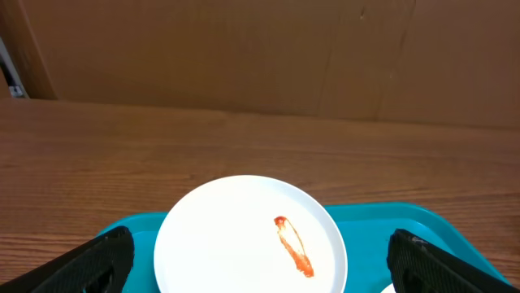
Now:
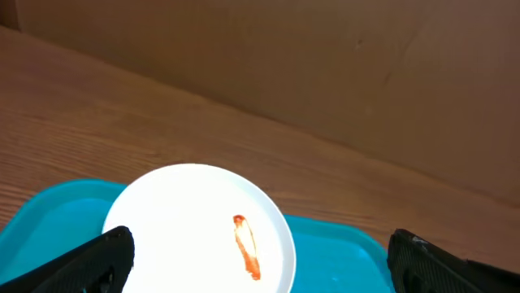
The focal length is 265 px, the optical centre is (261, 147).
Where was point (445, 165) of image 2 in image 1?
[499, 111]
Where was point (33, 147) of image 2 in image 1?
[85, 197]
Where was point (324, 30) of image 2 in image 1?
[322, 11]
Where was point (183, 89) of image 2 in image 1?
[203, 110]
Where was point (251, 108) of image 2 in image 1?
[272, 109]
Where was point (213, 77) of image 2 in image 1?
[228, 90]
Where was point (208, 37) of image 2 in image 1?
[213, 53]
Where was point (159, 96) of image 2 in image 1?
[183, 122]
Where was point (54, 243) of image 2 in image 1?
hidden
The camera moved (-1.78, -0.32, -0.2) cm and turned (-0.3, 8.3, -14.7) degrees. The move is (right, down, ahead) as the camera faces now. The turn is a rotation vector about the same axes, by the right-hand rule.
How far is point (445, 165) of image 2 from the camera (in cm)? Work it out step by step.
In image 1: (499, 111)
Lens distortion: small
Corrected for the turn = (499, 111) rotated by (0.3, -8.3, 14.7) degrees = (439, 164)
Disparity in x = 439 - 445 = -6 px, too small to triangulate
Depth by eye ≈ 71.0 cm
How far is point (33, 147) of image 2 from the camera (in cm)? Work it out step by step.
In image 1: (85, 197)
Lens distortion: small
Corrected for the turn = (85, 197) rotated by (0.3, -8.3, 14.7) degrees = (16, 144)
Disparity in x = 16 - 33 = -17 px
Pixels from centre = 16 - 261 = -245 px
Depth = (focal length × move right - pixels from centre × move ahead) / disparity = (265 × (-1.78) - (-245) × (-0.2)) / (-17) = (-471.7 - 49) / (-17) = -520.7 / (-17) = 30.6 cm
